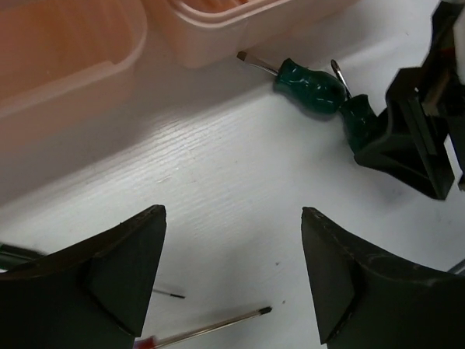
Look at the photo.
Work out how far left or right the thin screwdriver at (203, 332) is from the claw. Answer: 2.6 cm left
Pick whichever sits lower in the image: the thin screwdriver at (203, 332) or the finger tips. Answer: the thin screwdriver at (203, 332)
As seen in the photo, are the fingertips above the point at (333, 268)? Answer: yes
